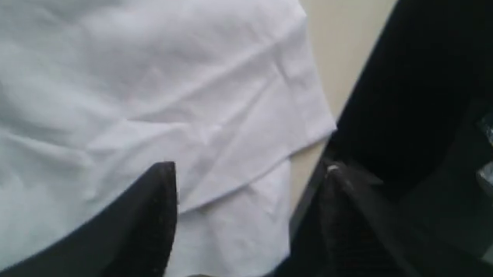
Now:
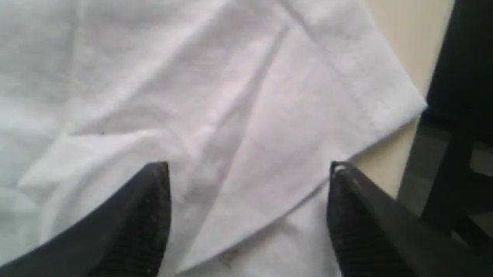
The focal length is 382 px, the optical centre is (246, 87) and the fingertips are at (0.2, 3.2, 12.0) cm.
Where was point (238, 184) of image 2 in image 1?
[227, 162]
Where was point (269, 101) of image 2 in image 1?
[256, 115]
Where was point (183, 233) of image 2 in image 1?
[186, 188]
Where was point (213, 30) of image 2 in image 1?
[236, 71]
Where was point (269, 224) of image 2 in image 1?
[239, 187]
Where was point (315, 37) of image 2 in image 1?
[289, 84]
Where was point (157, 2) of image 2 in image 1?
[208, 51]
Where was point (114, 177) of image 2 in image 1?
[153, 150]
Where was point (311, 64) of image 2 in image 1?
[283, 98]
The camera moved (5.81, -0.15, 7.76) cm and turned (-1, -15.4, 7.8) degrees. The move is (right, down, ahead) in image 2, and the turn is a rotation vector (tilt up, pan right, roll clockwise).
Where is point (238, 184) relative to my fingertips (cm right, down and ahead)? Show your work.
Match in image 1: (227, 162)
Lens distortion: small
Corrected for the turn = (227, 162) rotated by (1, 15.4, -7.8) degrees = (341, 152)
Parallax in x = 341 - 238 = 103 px
Pixels from centre = 341 - 246 = 95 px
Depth = (focal length * move right - pixels from centre * move ahead) / parallax = (382 * 5.81 - 95 * 7.76) / 103 = (2219.42 - 737.2) / 103 = 1482.22 / 103 = 14.4 cm
Right of the camera = (x - centre x) * depth / focal length = (238 - 246) * 14.4 / 382 = -0.3 cm
Down from the camera = (y - centre y) * depth / focal length = (184 - 87) * 14.4 / 382 = 3.7 cm
Offset = (right, down, depth) - fingertips = (-0.3, 3.7, 14.4) - (0.2, 3.2, 12.0) = (-0.5, 0.5, 2.4) cm
Between the fingers? no
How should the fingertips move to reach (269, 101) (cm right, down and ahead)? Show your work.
Match in image 1: (256, 115)
Lens distortion: small
Corrected for the turn = (256, 115) rotated by (1, 15.4, -7.8) degrees = (365, 100)
Parallax in x = 365 - 269 = 96 px
Pixels from centre = 365 - 246 = 119 px
Depth = (focal length * move right - pixels from centre * move ahead) / parallax = (382 * 5.81 - 119 * 7.76) / 96 = (2219.42 - 923.44) / 96 = 1295.98 / 96 = 13.5 cm
Right of the camera = (x - centre x) * depth / focal length = (269 - 246) * 13.5 / 382 = 0.8 cm
Down from the camera = (y - centre y) * depth / focal length = (101 - 87) * 13.5 / 382 = 0.5 cm
Offset = (right, down, depth) - fingertips = (0.8, 0.5, 13.5) - (0.2, 3.2, 12.0) = (0.6, -2.7, 1.5) cm
Between the fingers? no
